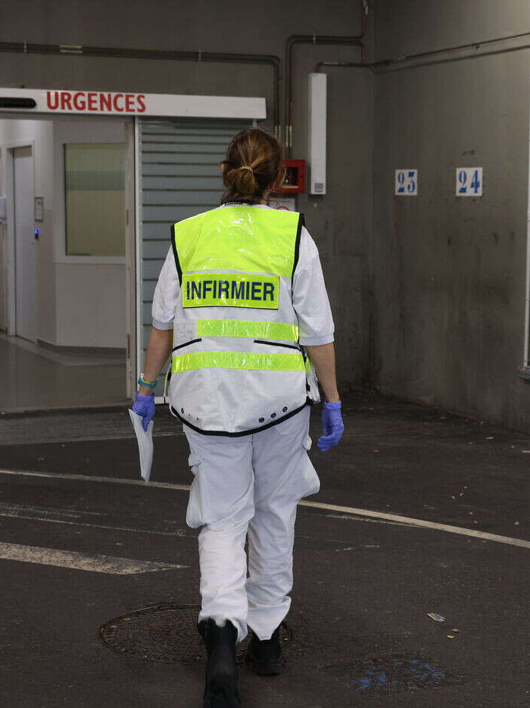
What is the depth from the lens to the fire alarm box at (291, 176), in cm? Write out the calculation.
Opposite edges: (291, 158), (291, 194)
True size parallel to the image plane ≈ 32.1 cm
Size in the image = 194 − 158 = 36 px
Focal length ≈ 1240 px
Distance from the camera = focal length × true size / size in the image = 1240 × 32.1 / 36 = 1105.7 cm
